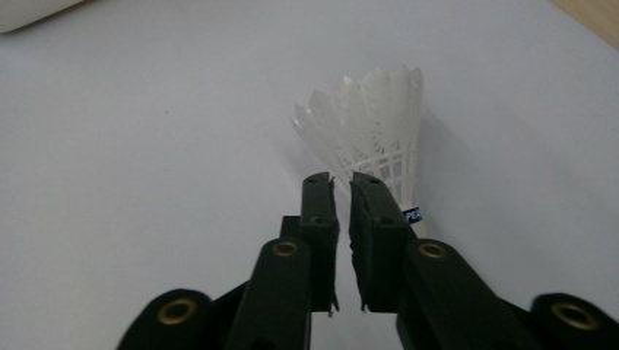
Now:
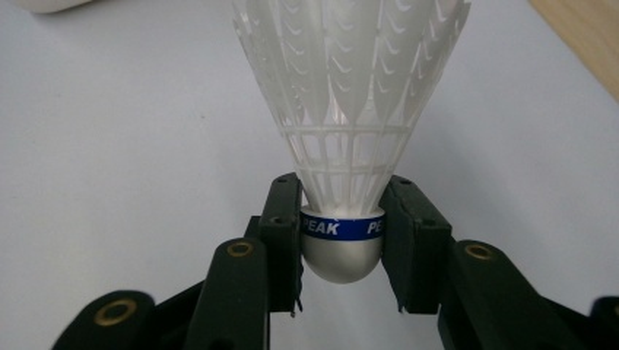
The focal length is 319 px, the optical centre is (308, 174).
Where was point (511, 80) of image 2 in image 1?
[489, 36]
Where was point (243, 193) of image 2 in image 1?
[216, 185]
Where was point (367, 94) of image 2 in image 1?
moved
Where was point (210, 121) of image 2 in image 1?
[177, 117]
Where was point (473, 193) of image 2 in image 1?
[467, 152]
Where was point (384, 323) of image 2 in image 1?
hidden
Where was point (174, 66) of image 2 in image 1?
[137, 69]
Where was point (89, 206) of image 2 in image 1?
[51, 221]
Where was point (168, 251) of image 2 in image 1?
[138, 257]
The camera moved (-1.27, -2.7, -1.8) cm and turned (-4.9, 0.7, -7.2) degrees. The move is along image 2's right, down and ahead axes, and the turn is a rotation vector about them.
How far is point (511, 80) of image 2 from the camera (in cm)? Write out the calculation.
In image 1: (489, 36)
Lens distortion: small
Corrected for the turn = (489, 36) rotated by (4.9, -0.7, 7.2) degrees = (509, 28)
Shift in y = 28 - 80 = -52 px
Pixels from centre = 28 - 174 = -146 px
Depth = (focal length · move down - pixels from centre · move ahead) / shift = (319 · (-2.7) - (-146) · (-1.8)) / (-52) = (-861.3 - 262.8) / (-52) = -1124.1 / (-52) = 21.6 cm
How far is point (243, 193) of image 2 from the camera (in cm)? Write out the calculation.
In image 1: (216, 185)
Lens distortion: small
Corrected for the turn = (216, 185) rotated by (4.9, -0.7, 7.2) degrees = (213, 146)
Shift in y = 146 - 193 = -47 px
Pixels from centre = 146 - 174 = -28 px
Depth = (focal length · move down - pixels from centre · move ahead) / shift = (319 · (-2.7) - (-28) · (-1.8)) / (-47) = (-861.3 - 50.4) / (-47) = -911.7 / (-47) = 19.4 cm
